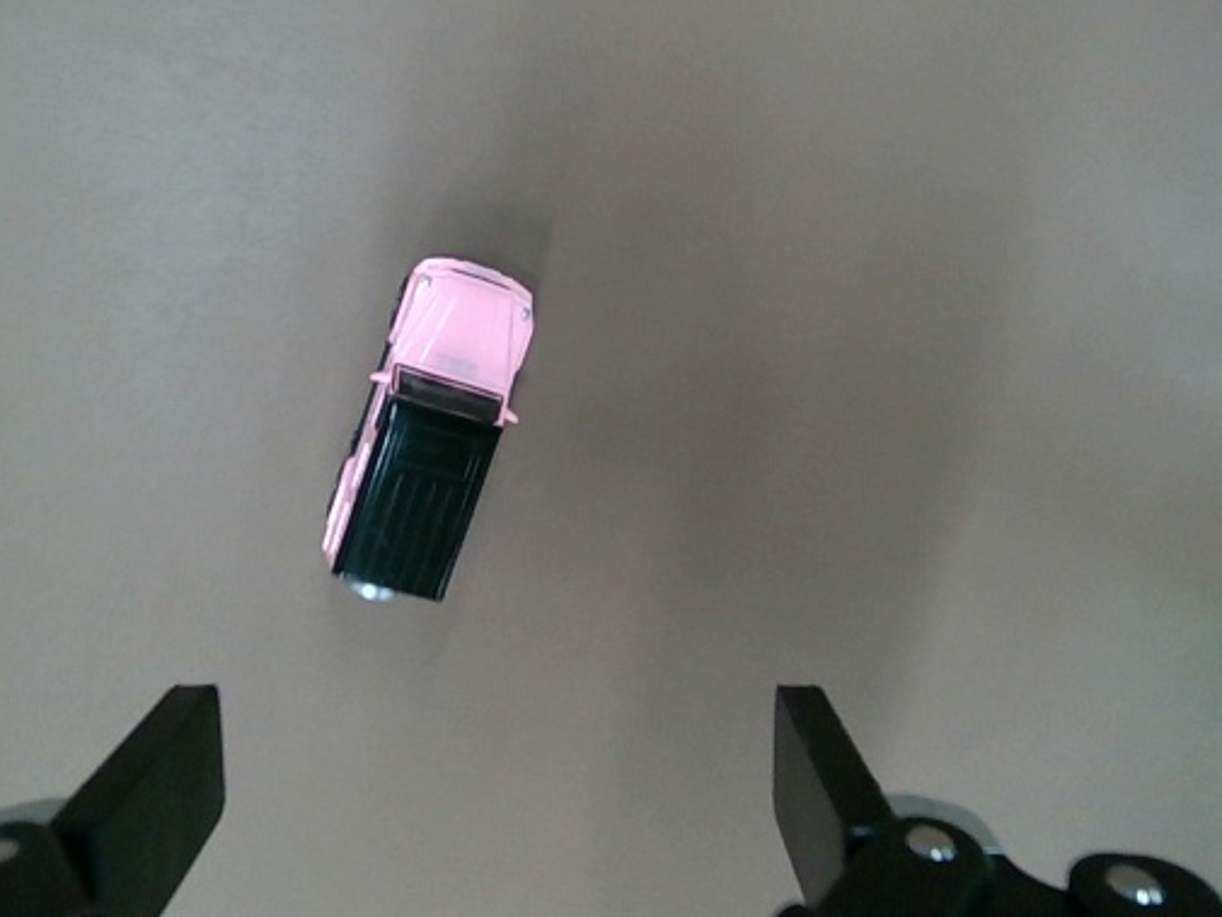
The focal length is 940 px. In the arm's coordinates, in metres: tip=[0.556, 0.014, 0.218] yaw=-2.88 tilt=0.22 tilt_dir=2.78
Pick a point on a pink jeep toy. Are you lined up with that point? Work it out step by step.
Pink jeep toy: at (429, 458)
Going straight down, the gripper lands at: (441, 414)
Error right in the picture ≈ -0.004 m
Error up in the picture ≈ -0.016 m
Picture right, in the arm's axes = (cos(yaw), sin(yaw)) = (cos(-2.88), sin(-2.88)) = (-0.966, -0.259)
Picture up, in the arm's axes = (-sin(yaw), cos(yaw)) = (0.259, -0.966)
Move = error right × picture right + error up × picture up = -0.004 × (-0.966, -0.259) + (-0.016) × (0.259, -0.966) = (0.000, 0.016) m
Goal = tip + move = (0.556, 0.014) + (0.000, 0.016) = (0.556, 0.030) m
Distance to move = √(0.000² + 0.016²) = 0.016 m
Lined up (within 0.02 m)? 0.016 < 0.02, so yes
